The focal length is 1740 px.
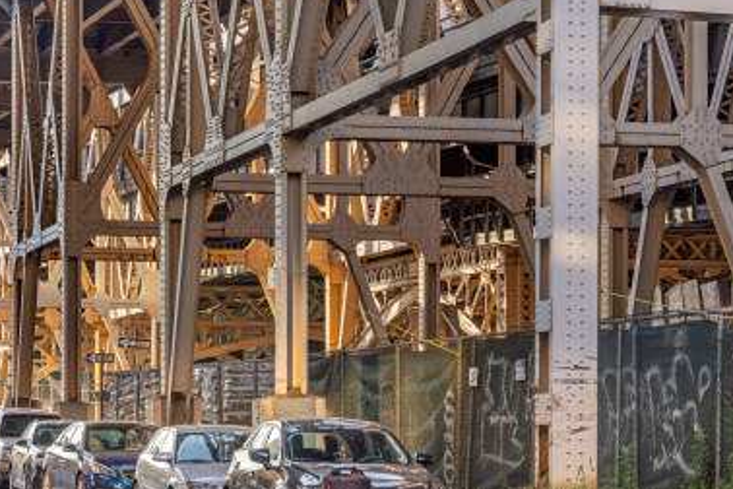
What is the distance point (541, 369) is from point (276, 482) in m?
3.27

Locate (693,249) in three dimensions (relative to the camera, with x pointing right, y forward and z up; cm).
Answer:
(835, 4494, -13)

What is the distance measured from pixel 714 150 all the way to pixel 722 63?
1.66 m

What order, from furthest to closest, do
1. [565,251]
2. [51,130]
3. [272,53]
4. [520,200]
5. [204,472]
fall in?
1. [51,130]
2. [520,200]
3. [272,53]
4. [204,472]
5. [565,251]

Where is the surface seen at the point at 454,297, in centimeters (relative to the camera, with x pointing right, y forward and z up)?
(257, 5098, -156)

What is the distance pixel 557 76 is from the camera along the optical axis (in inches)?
728

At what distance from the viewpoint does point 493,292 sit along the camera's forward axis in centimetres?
4856

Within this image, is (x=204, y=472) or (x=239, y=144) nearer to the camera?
(x=204, y=472)

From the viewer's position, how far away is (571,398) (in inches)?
717

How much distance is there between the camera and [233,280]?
67.9m

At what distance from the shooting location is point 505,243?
46.0 meters

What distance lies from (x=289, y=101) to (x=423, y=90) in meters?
12.6

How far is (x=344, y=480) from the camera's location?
59.3ft

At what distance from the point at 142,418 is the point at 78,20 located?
1095 cm

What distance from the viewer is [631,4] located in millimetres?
18739

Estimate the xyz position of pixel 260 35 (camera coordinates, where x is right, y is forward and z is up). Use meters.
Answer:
(-1.78, 29.24, 3.50)

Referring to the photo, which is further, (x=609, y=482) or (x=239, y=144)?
(x=239, y=144)

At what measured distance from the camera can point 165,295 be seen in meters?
35.5

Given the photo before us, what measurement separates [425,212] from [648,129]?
508 inches

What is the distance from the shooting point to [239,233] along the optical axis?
130 ft

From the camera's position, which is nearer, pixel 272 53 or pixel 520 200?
pixel 272 53

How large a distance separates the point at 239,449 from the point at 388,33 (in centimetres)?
617

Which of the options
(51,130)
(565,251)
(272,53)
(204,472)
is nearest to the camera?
(565,251)
